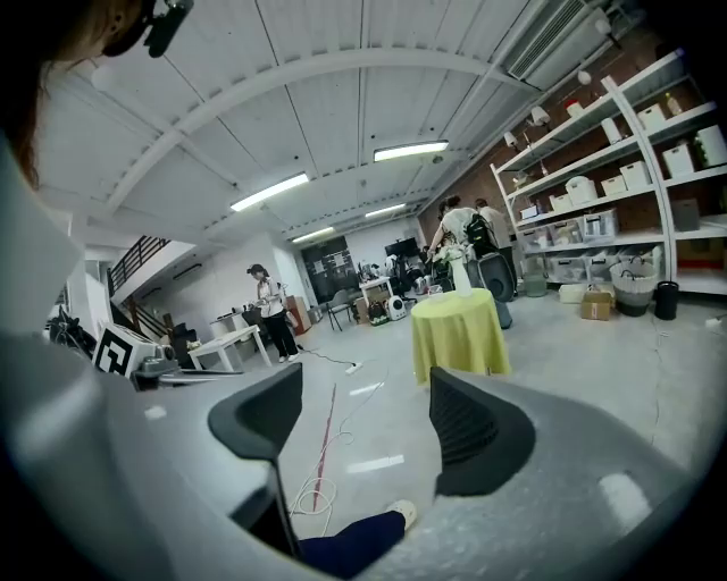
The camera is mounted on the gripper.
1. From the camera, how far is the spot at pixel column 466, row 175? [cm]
Somewhere near 315.8 cm.
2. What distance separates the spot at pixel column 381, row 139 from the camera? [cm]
The spot at pixel column 381, row 139 sits about 212.3 cm away.
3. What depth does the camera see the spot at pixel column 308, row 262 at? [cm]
I'd say 476.1 cm.
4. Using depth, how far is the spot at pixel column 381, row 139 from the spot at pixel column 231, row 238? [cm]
Around 397.9 cm, point to point.
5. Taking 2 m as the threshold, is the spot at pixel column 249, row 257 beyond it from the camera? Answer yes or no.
yes
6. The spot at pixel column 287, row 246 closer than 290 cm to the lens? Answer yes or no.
no
